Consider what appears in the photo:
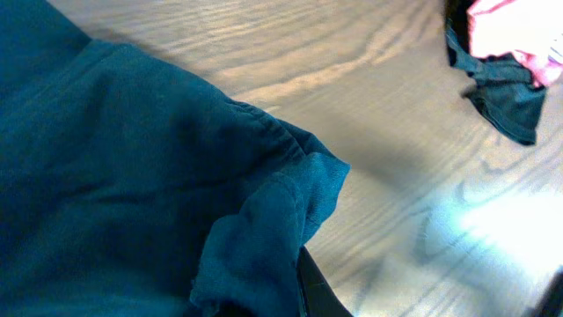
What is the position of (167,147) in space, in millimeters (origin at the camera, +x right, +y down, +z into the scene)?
(-87, -9, 214)

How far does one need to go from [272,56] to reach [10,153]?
214 millimetres

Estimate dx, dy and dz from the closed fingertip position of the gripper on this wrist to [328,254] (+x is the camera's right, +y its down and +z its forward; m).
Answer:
(0.042, 0.054, 0.170)

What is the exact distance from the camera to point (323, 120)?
290mm

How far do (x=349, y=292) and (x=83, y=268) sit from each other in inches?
8.52

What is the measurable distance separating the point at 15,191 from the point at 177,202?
98 mm

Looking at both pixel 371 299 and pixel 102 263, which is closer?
pixel 102 263

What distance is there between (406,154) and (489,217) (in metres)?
0.155

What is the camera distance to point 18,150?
7.18 inches

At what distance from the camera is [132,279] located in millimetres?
192

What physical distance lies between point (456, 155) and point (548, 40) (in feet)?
0.742

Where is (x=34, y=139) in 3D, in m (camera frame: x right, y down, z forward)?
(-0.164, -0.013, 0.186)

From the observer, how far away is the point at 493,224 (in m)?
0.370

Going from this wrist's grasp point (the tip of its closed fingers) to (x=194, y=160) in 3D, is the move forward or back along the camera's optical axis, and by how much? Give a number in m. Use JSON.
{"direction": "forward", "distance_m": 0.124}

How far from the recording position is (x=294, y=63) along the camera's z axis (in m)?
0.289

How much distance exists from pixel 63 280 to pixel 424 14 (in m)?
0.483

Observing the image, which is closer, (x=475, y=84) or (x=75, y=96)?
(x=75, y=96)

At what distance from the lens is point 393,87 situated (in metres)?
0.340

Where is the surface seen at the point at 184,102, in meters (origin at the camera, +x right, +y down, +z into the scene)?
(-0.077, -0.044, 0.221)

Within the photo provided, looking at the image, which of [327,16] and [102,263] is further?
[327,16]

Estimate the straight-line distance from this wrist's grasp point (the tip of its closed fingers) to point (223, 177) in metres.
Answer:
0.137

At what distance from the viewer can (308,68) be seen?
0.295 metres

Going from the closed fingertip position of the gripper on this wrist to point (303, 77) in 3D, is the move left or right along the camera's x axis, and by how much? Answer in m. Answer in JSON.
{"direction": "right", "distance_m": 0.021}

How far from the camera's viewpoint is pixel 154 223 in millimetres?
204

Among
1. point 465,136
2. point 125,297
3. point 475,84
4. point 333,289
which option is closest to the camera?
point 125,297

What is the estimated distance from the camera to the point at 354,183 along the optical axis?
291 mm

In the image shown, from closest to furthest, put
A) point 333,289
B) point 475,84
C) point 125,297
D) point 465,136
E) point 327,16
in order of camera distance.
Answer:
point 125,297, point 333,289, point 327,16, point 465,136, point 475,84
